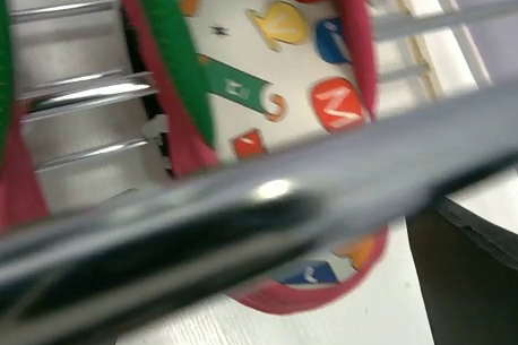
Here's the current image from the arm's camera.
In a coordinate system for this image where y increases upward, would the flip-flops seen at 267,10 get a lower y value than the rod seen at 267,214? No.
Considering only the rod seen at 267,214 and the flip-flops seen at 267,10, is the flip-flops seen at 267,10 in the foreground or the background? The background.
A list sorted from nearest to farthest from the camera puts the rod seen at 267,214 before the flip-flops seen at 267,10. Is that order wrong or correct? Correct.
